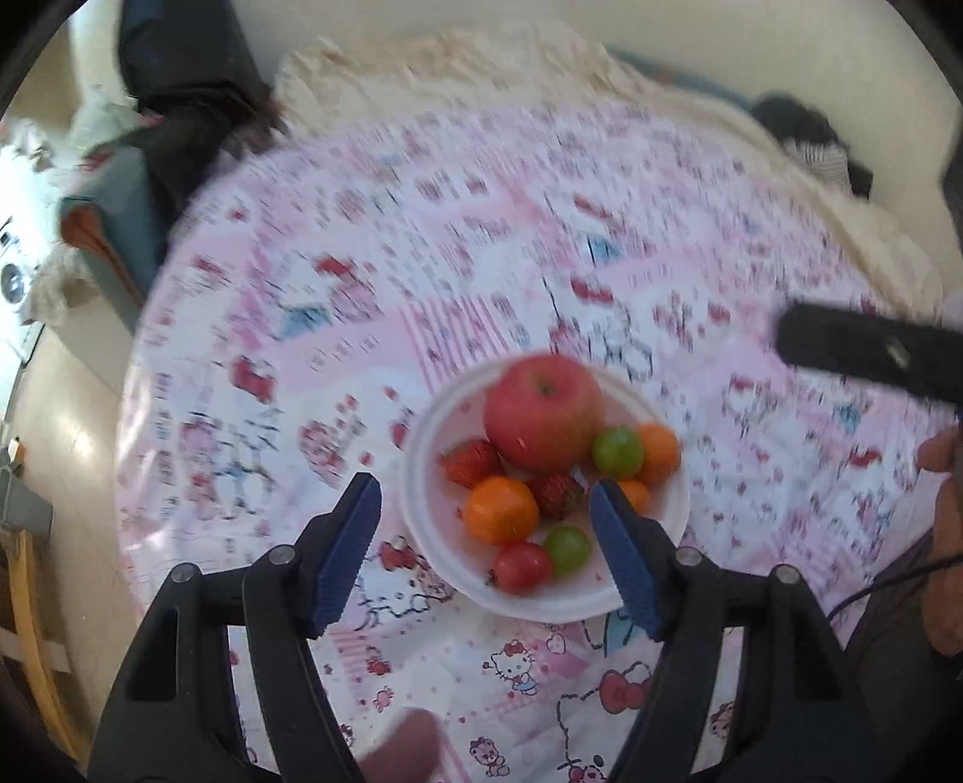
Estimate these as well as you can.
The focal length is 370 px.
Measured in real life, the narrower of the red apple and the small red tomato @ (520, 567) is the small red tomato.
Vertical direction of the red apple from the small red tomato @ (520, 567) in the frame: up
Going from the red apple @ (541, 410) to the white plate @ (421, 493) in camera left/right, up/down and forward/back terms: 7 centimeters to the left, 5 centimeters down and 1 centimeter forward.
